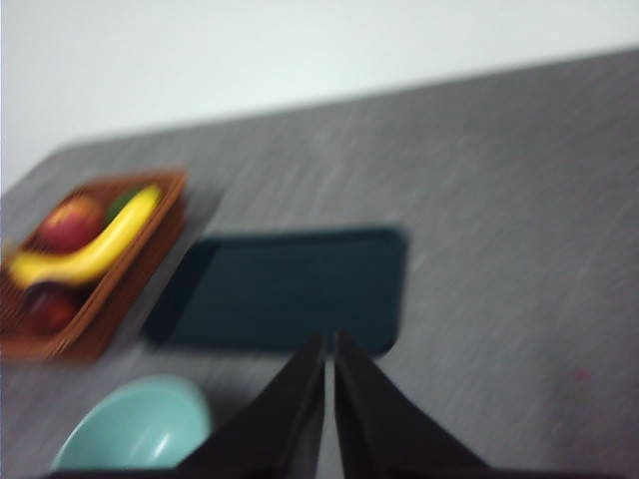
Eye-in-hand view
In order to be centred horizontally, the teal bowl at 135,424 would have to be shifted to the right.
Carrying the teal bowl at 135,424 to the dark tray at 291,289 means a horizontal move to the right in the frame.
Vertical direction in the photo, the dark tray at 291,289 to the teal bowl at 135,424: down.
